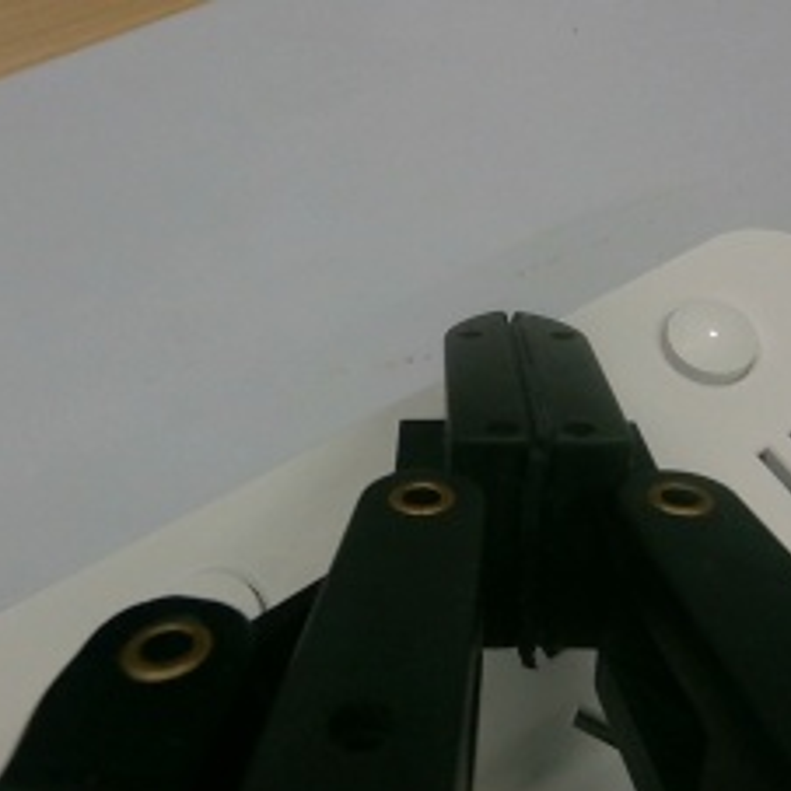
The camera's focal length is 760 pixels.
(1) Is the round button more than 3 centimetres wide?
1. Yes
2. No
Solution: 2.
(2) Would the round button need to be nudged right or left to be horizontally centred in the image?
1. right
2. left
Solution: 2.
